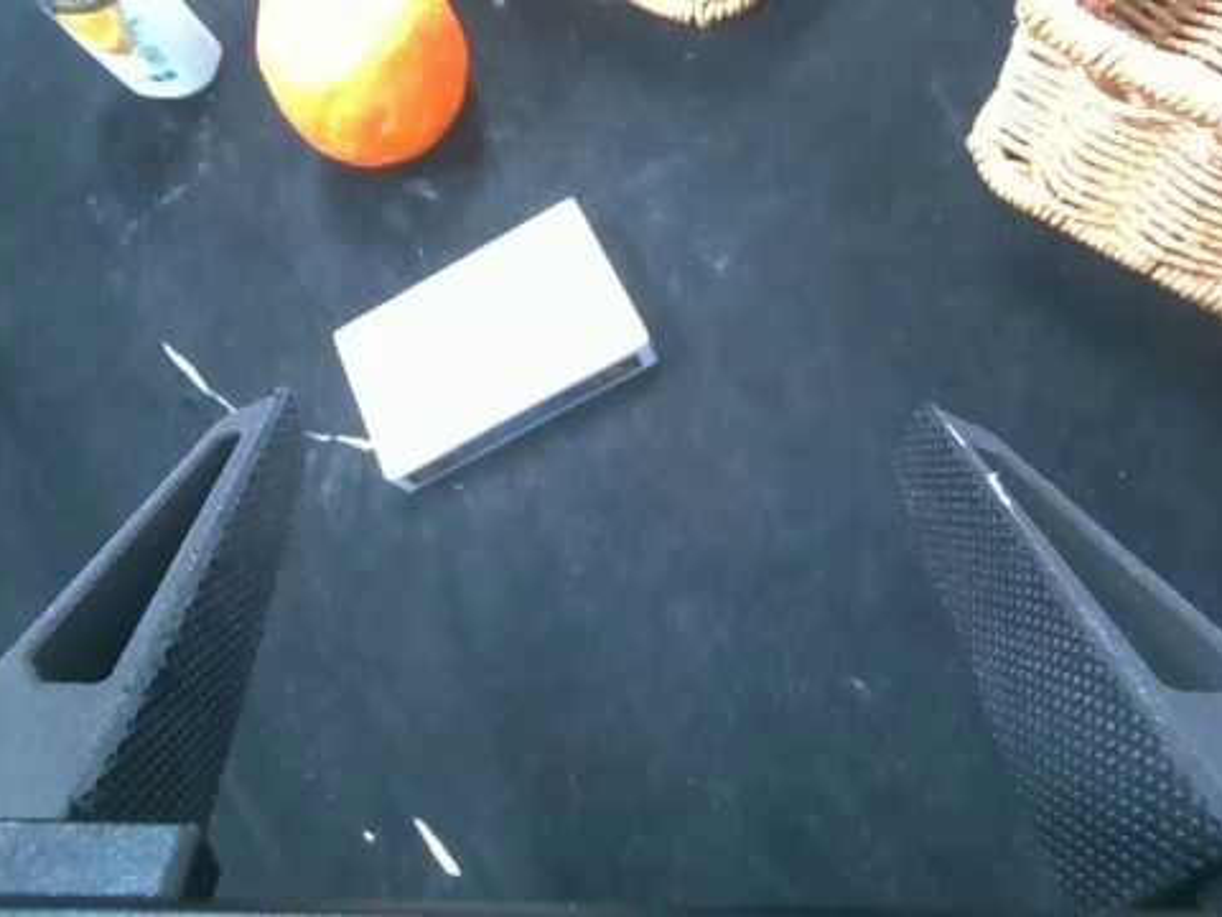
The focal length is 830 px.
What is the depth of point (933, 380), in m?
0.246
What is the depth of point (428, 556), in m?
0.280
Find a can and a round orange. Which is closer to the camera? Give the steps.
Can: at (146, 36), depth ≈ 34.9 cm
Round orange: at (367, 59), depth ≈ 27.3 cm
Comparison: 27.3 < 34.9
Answer: round orange
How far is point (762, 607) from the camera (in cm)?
24.3
